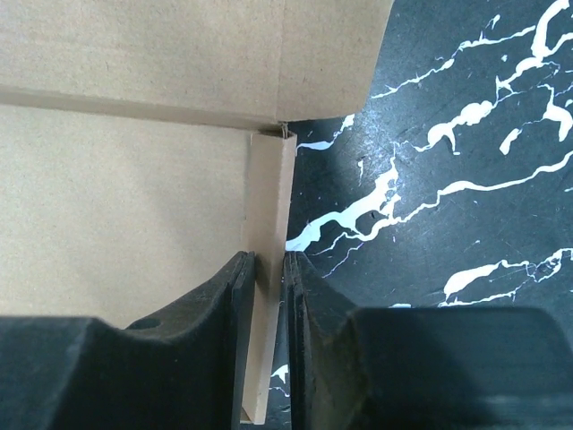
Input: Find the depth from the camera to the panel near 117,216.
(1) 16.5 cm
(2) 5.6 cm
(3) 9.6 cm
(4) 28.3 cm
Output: 1
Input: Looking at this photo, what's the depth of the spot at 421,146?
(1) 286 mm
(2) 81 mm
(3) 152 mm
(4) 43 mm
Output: 3
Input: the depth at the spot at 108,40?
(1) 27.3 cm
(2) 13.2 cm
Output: 2
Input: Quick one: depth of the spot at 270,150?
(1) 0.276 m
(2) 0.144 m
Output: 2
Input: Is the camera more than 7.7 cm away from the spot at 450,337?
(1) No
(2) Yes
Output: 1
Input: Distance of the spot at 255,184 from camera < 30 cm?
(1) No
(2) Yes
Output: 2
